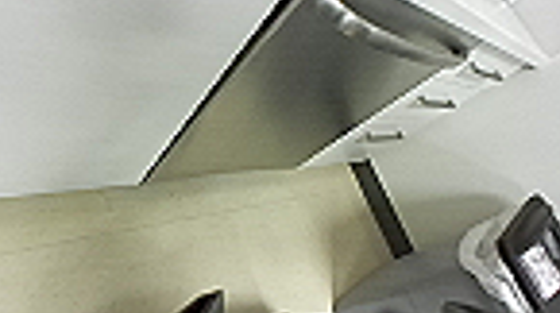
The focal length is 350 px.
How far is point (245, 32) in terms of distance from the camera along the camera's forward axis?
552 mm

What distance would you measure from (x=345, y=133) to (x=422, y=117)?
0.387 m

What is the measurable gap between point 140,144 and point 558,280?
1010mm

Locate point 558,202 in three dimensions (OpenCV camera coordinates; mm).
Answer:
(943, 158, 1206)

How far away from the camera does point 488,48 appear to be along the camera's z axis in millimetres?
983

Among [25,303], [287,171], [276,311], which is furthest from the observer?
[287,171]

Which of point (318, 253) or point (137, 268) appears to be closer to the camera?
point (137, 268)

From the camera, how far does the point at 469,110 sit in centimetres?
137.9

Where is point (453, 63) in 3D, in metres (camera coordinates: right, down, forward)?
(0.387, -0.207, 0.791)

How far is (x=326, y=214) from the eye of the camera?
150.7 cm

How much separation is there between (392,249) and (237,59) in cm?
133.6

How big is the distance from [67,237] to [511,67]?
57.24 inches

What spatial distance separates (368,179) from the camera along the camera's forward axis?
67.35 inches

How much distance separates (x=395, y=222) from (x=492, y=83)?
0.702 meters

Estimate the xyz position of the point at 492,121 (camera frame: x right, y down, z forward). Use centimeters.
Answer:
(79.4, -13.0, 132.7)

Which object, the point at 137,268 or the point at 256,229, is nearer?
the point at 137,268

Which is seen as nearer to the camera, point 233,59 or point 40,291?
point 233,59

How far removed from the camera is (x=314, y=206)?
148.3 cm

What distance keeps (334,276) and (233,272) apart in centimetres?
44.8

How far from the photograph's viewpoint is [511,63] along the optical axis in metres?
1.171

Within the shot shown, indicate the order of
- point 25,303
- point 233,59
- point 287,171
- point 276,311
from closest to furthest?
1. point 233,59
2. point 25,303
3. point 276,311
4. point 287,171

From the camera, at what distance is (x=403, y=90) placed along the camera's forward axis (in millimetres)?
1010

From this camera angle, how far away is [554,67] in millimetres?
1188
